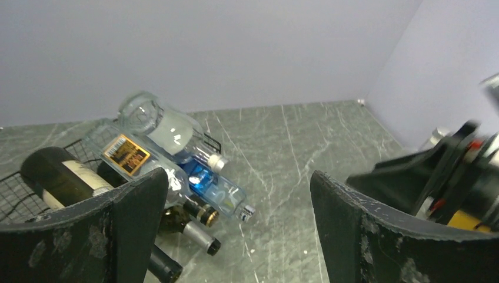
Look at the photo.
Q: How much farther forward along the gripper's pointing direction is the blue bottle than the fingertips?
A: That'd be 164 millimetres.
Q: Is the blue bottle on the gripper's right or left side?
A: I'd say left.
